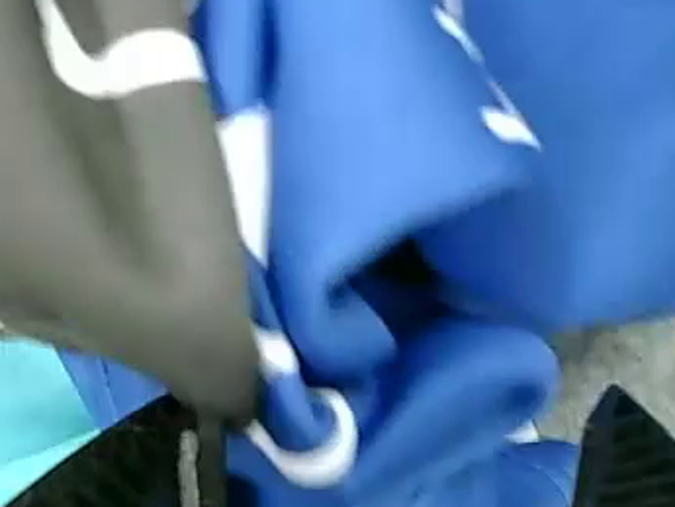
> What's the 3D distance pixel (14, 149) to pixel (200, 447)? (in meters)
0.05 meters
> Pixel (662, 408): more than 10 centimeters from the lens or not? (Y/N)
Y
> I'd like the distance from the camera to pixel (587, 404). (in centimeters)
23 centimeters
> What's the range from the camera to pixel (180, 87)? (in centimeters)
12 centimeters
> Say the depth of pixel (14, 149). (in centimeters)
11 centimeters
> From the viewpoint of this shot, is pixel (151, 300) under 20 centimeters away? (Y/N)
Y
